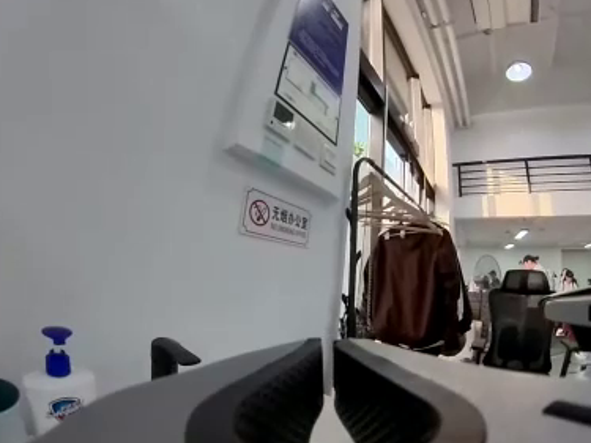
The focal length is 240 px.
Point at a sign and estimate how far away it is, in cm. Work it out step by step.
Position in the image: (276, 213)
Edges: (272, 239), (281, 199)
Apparent size = √((281 - 272)² + (239 - 199)²) = 41 px
Actual size ≈ 11.1 cm
Depth = focal length × actual size / apparent size = 240 × 11.1 / 41 = 65.0 cm
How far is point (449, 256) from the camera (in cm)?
117.7
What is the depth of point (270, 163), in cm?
55.8
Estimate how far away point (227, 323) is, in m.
0.480
